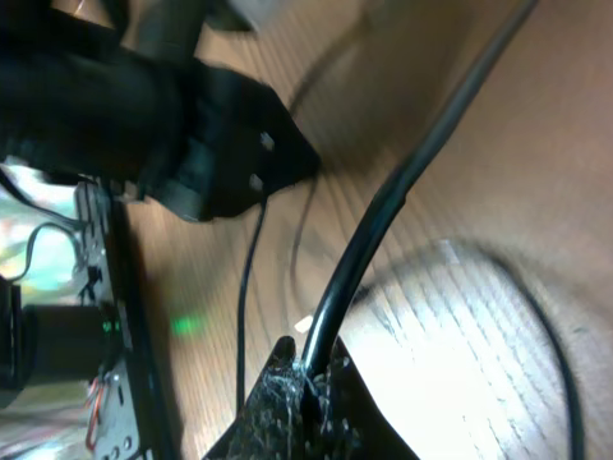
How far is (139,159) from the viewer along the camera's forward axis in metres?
0.164

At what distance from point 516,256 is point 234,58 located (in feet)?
0.858

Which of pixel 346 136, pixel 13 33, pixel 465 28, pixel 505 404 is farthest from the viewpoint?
pixel 346 136

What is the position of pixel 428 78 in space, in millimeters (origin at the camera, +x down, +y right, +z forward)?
(-79, 63, 216)

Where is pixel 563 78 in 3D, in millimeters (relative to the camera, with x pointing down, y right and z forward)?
(-64, 108, 174)

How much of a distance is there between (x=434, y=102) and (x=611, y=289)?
0.376 ft

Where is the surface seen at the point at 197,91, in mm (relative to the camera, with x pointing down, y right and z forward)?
(-57, -45, 170)

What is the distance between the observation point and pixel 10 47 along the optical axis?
0.124 meters

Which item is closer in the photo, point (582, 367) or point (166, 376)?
point (582, 367)

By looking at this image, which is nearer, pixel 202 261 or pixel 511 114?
pixel 511 114

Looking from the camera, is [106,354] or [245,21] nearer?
[245,21]

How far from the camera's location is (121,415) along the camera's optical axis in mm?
306

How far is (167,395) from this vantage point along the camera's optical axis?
1.058 feet

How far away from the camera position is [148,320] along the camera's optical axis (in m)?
0.357

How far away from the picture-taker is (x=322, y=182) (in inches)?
9.94

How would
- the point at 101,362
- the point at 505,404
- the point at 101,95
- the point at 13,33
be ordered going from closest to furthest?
1. the point at 13,33
2. the point at 101,95
3. the point at 505,404
4. the point at 101,362

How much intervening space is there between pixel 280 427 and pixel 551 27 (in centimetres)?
20.1

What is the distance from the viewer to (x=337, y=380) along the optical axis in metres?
0.071

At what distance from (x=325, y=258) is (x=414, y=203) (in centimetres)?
6.2

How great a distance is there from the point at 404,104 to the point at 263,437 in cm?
20.0

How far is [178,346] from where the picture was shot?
323mm

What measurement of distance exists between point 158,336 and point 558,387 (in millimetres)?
287

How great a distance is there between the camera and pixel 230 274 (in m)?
0.296
